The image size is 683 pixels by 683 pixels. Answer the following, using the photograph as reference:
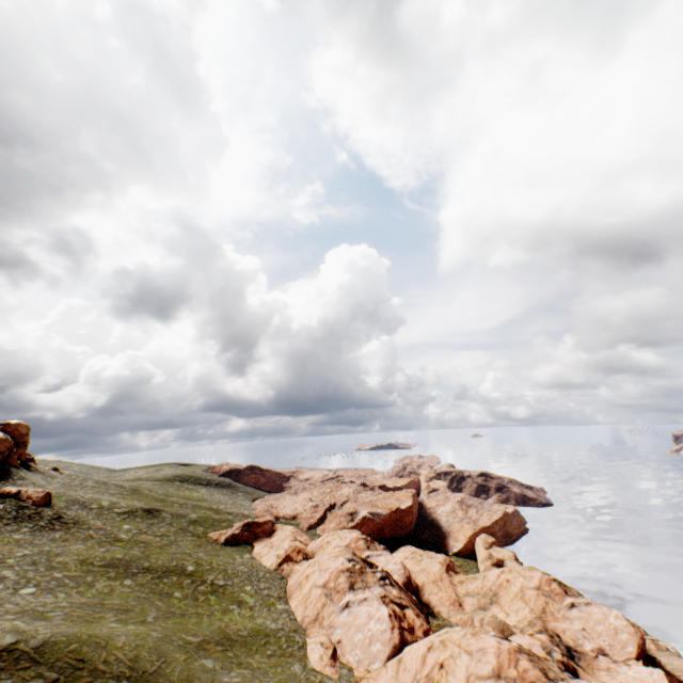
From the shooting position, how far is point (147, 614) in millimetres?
28141

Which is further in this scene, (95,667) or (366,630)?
(366,630)

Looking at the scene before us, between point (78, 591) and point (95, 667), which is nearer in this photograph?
point (95, 667)

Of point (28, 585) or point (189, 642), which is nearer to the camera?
point (189, 642)

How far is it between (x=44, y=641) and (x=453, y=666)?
25695 millimetres

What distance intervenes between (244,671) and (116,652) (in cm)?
860

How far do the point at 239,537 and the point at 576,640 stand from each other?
150ft

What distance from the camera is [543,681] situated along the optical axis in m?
21.9

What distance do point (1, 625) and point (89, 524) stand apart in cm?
2827

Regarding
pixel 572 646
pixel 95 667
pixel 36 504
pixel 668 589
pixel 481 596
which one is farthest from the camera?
pixel 668 589

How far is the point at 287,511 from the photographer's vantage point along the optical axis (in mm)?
76125

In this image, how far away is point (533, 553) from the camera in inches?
2928

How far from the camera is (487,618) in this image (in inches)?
1532

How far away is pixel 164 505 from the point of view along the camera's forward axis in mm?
62344

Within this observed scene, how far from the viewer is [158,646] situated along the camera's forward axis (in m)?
22.8

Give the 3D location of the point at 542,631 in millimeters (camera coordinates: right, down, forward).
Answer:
(21943, 31604, 37250)

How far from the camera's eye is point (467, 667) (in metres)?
23.4

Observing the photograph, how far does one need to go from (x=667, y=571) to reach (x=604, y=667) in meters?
46.7

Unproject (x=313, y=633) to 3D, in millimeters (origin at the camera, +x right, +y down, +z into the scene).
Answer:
(-2601, 26843, 31406)

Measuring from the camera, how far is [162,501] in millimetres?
64875

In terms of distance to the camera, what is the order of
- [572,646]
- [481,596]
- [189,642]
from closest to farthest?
[189,642], [572,646], [481,596]

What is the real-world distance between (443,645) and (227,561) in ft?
95.8

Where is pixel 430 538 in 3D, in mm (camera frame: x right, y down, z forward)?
(20745, 45837, 79500)
